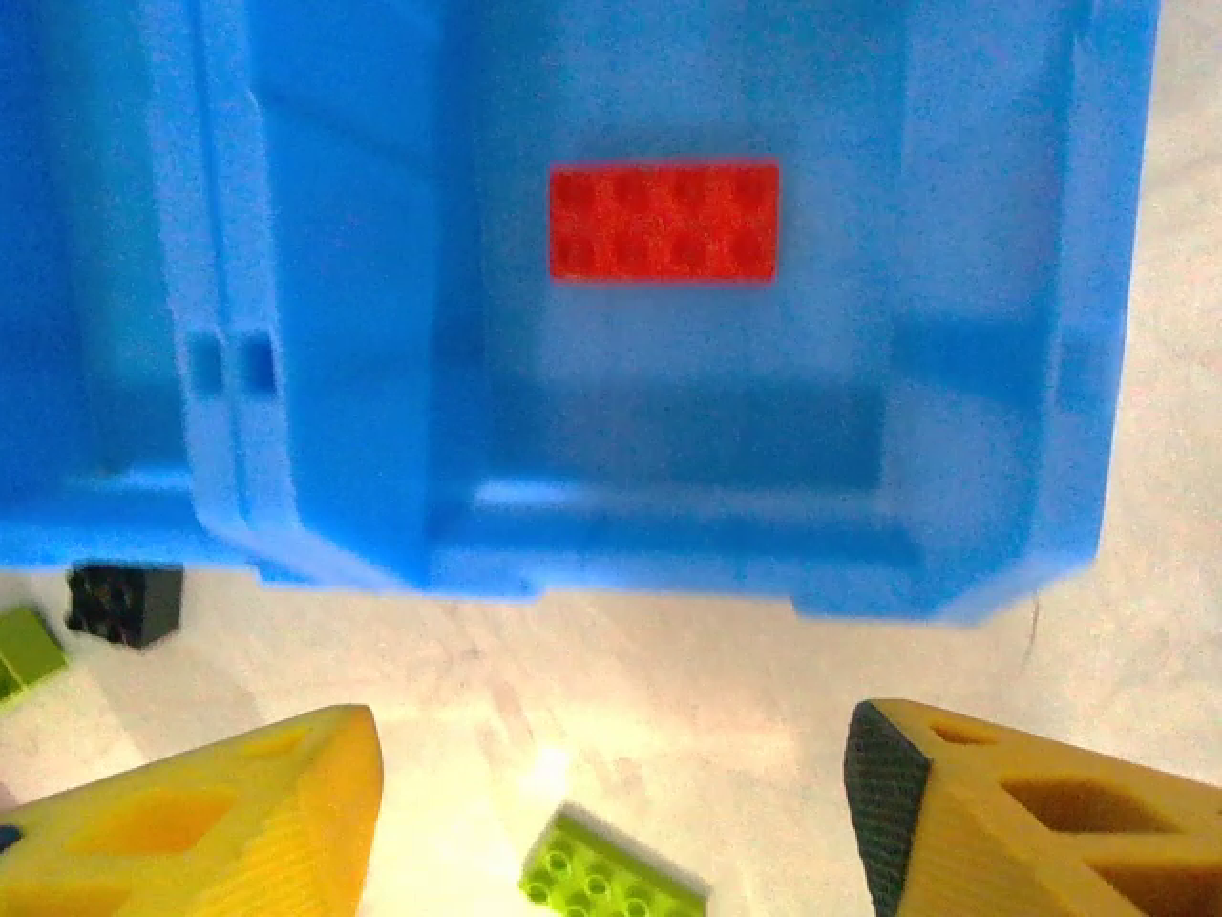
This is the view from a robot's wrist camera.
Operator: To set a cup down as far from the bright blue shallow plastic tray at (294, 335) as possible, which side of the image should it go on, left or right?
Robot: Right
Operator: If each half of the frame held a separate inventory, which half's inventory, right or left, would contain the bright blue shallow plastic tray at (294, 335)?
Robot: Left
